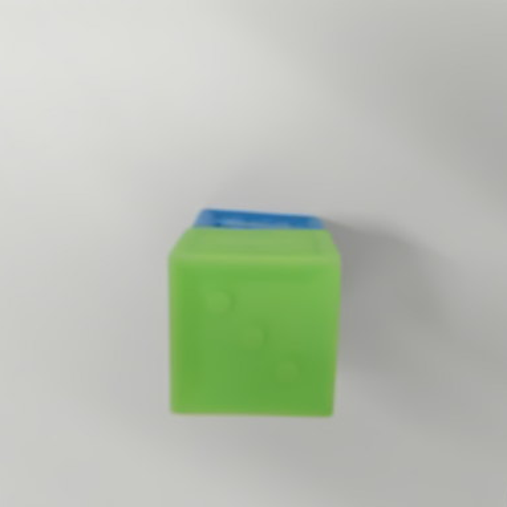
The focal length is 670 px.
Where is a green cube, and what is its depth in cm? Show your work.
Location: (252, 275)
Endpoints: (170, 311), (338, 314)
Span in pixels = √((338 − 170)² + (314 − 311)²) = 168 px
Actual span ≈ 5.2 cm
Depth = focal length × actual span / span in pixels = 670 × 5.2 / 168 = 20.7 cm
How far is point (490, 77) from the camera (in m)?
0.287
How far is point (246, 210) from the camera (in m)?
0.304
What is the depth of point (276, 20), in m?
0.282
